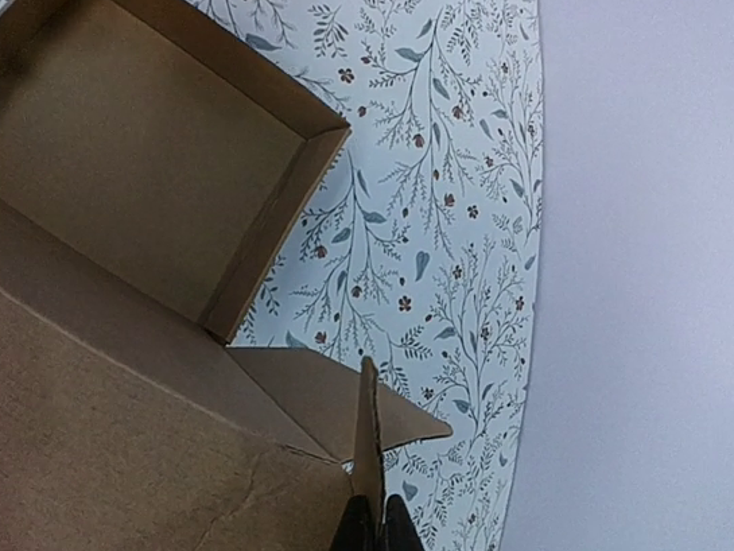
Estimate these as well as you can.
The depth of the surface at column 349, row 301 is 17 inches.
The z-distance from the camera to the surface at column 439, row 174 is 19 inches.
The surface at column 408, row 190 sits 18 inches from the camera.
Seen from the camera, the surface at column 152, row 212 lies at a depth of 12 inches.
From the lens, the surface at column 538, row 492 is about 22 inches away.
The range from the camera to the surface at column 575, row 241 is 22 inches.
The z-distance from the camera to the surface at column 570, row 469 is 21 inches.
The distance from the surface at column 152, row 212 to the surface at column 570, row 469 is 22 inches.
